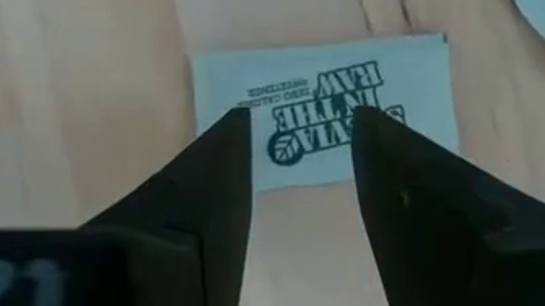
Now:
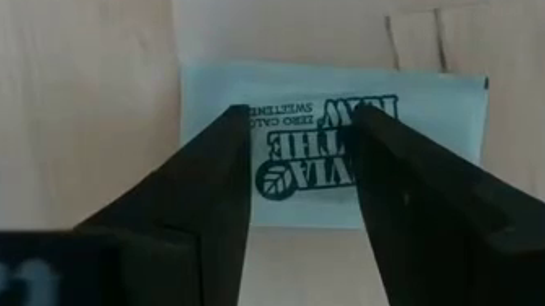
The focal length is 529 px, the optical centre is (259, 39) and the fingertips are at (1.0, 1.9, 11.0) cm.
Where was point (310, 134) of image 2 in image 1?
[309, 104]
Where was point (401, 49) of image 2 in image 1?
[370, 9]
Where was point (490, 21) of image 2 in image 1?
out of view
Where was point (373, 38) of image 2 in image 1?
[346, 4]
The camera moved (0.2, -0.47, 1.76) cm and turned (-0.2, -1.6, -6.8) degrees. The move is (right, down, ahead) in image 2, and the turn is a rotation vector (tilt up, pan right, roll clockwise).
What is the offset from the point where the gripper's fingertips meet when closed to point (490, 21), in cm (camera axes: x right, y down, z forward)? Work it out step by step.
Match in image 1: out of view, so can't triangulate
Depth by eye ≈ 10.0 cm
Right of the camera = (x - centre x) * depth / focal length = (490 - 259) * 10.0 / 529 = 4.4 cm
Down from the camera = (y - centre y) * depth / focal length = (21 - 39) * 10.0 / 529 = -0.3 cm
Offset = (right, down, depth) - fingertips = (4.4, -0.3, 10.0) - (1.0, 1.9, 11.0) = (3.4, -2.2, -1.0) cm
If I closed now, would that point be between the fingertips? no
